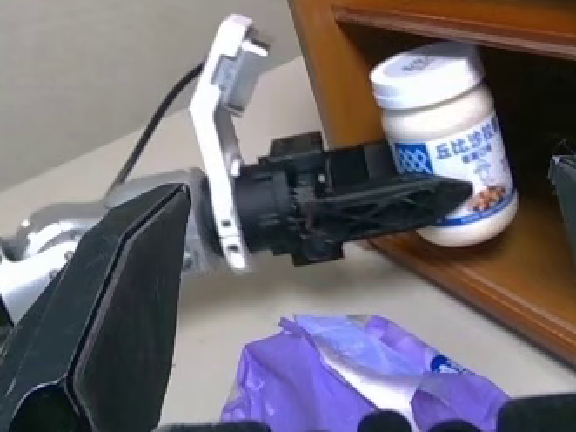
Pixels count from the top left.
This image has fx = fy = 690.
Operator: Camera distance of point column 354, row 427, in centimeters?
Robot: 23.0 centimetres.
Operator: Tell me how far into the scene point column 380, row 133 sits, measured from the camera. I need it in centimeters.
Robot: 43.5 centimetres.
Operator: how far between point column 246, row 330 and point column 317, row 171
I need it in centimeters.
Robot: 11.1 centimetres.
